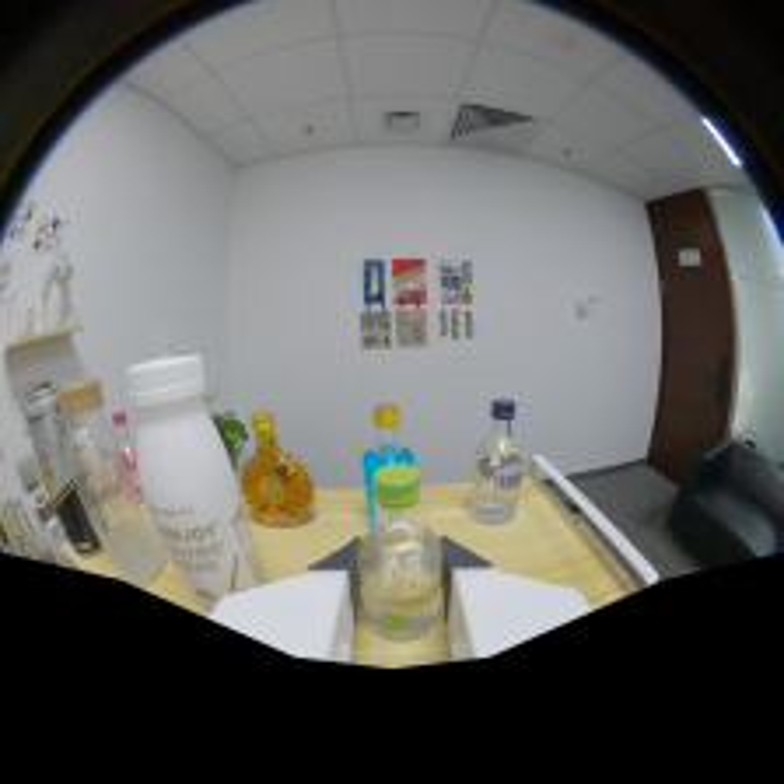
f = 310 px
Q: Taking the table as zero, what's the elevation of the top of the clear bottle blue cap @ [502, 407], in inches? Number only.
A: 3.9
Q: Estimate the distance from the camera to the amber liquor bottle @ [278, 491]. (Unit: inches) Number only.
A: 8.6
